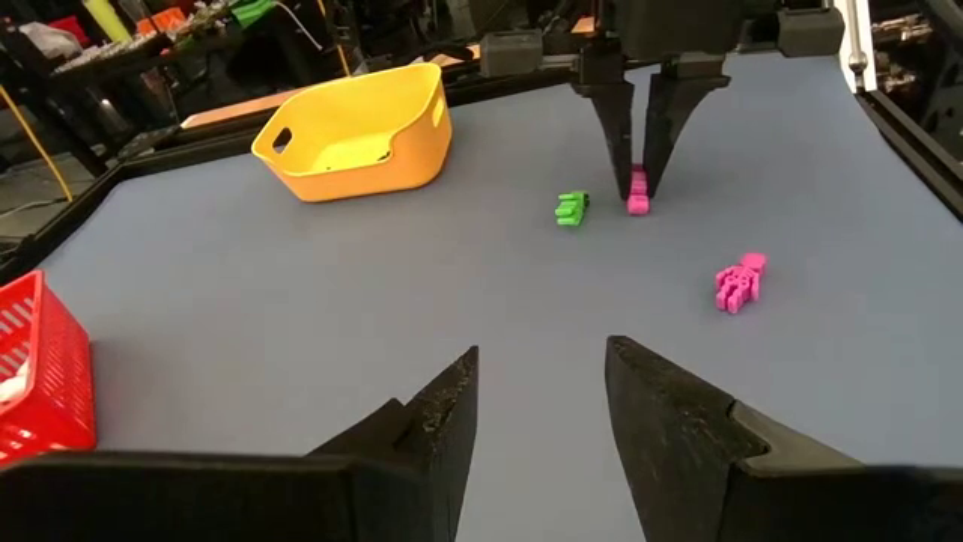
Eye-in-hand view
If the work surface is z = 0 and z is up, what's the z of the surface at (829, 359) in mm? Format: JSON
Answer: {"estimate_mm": 0}
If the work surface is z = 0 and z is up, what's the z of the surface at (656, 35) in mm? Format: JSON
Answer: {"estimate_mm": 112}
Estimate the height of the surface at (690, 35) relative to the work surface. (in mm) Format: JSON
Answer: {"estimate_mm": 109}
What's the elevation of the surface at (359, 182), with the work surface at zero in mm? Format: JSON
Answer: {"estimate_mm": 17}
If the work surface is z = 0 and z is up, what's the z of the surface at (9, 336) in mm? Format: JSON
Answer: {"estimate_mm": 29}
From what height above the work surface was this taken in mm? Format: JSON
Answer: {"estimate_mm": 198}
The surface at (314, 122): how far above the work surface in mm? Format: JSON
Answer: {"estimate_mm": 38}
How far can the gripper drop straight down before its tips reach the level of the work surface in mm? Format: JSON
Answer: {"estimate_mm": 109}
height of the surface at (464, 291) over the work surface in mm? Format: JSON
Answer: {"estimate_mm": 0}
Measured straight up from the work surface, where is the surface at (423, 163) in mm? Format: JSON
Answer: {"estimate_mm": 18}
